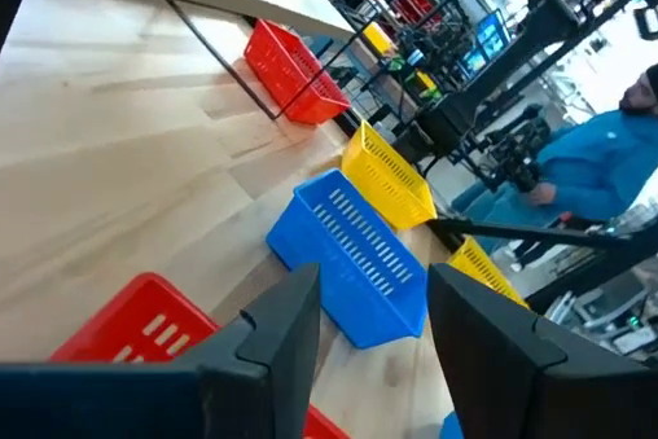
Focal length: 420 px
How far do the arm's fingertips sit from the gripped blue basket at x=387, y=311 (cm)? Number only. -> 23.5
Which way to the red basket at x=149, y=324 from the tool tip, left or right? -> left
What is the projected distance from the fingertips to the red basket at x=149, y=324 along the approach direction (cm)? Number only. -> 5.6
